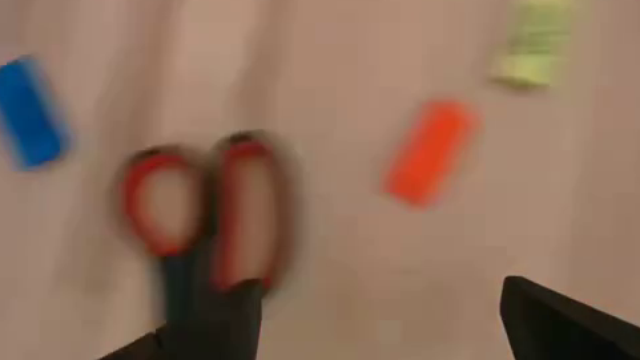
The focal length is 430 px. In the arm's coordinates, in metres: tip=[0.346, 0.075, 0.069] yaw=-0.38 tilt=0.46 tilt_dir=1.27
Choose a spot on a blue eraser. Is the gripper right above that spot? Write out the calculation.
Blue eraser: pixel (25, 109)
Going straight down, the gripper lands at: (370, 281)
Gap right in the image ≈ -0.152 m
Gap up in the image ≈ 0.075 m
Image right, in the arm's axes = (cos(yaw), sin(yaw)) = (cos(-0.38), sin(-0.38)) = (0.929, -0.371)
Image up, in the arm's axes = (-sin(yaw), cos(yaw)) = (0.371, 0.929)
Move = gap right × image right + gap up × image up = -0.152 × (0.929, -0.371) + 0.075 × (0.371, 0.929) = (-0.113, 0.126) m
New position = tip + move = (0.346, 0.075) + (-0.113, 0.126) = (0.233, 0.201) m
Distance to move = √((-0.113)² + 0.126²) = 0.169 m
Lined up (within 0.02 m)? 0.169 ≥ 0.02, so no
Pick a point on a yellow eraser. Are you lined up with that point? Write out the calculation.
Yellow eraser: pixel (536, 33)
Going straight down, the gripper lands at: (370, 281)
Gap right in the image ≈ 0.074 m
Gap up in the image ≈ 0.110 m
Image right, in the arm's axes = (cos(yaw), sin(yaw)) = (cos(-0.38), sin(-0.38)) = (0.929, -0.371)
Image up, in the arm's axes = (-sin(yaw), cos(yaw)) = (0.371, 0.929)
Move = gap right × image right + gap up × image up = 0.074 × (0.929, -0.371) + 0.110 × (0.371, 0.929) = (0.110, 0.075) m
New position = tip + move = (0.346, 0.075) + (0.110, 0.075) = (0.456, 0.150) m
Distance to move = √(0.110² + 0.075²) = 0.133 m
Lined up (within 0.02 m)? 0.133 ≥ 0.02, so no
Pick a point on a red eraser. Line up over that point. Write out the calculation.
Red eraser: pixel (430, 150)
Going straight down, the gripper lands at: (370, 281)
Gap right in the image ≈ 0.026 m
Gap up in the image ≈ 0.057 m
Image right, in the arm's axes = (cos(yaw), sin(yaw)) = (cos(-0.38), sin(-0.38)) = (0.929, -0.371)
Image up, in the arm's axes = (-sin(yaw), cos(yaw)) = (0.371, 0.929)
Move = gap right × image right + gap up × image up = 0.026 × (0.929, -0.371) + 0.057 × (0.371, 0.929) = (0.045, 0.043) m
New position = tip + move = (0.346, 0.075) + (0.045, 0.043) = (0.391, 0.118) m
Distance to move = √(0.045² + 0.043²) = 0.062 m
Lined up before moving (within 0.02 m)? 0.062 ≥ 0.02, so no
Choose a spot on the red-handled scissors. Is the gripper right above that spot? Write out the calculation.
Red-handled scissors: pixel (210, 226)
Going straight down, the gripper lands at: (370, 281)
Gap right in the image ≈ -0.070 m
Gap up in the image ≈ 0.024 m
Image right, in the arm's axes = (cos(yaw), sin(yaw)) = (cos(-0.38), sin(-0.38)) = (0.929, -0.371)
Image up, in the arm's axes = (-sin(yaw), cos(yaw)) = (0.371, 0.929)
Move = gap right × image right + gap up × image up = -0.070 × (0.929, -0.371) + 0.024 × (0.371, 0.929) = (-0.056, 0.048) m
New position = tip + move = (0.346, 0.075) + (-0.056, 0.048) = (0.290, 0.123) m
Distance to move = √((-0.056)² + 0.048²) = 0.074 m
Lined up (within 0.02 m)? 0.074 ≥ 0.02, so no
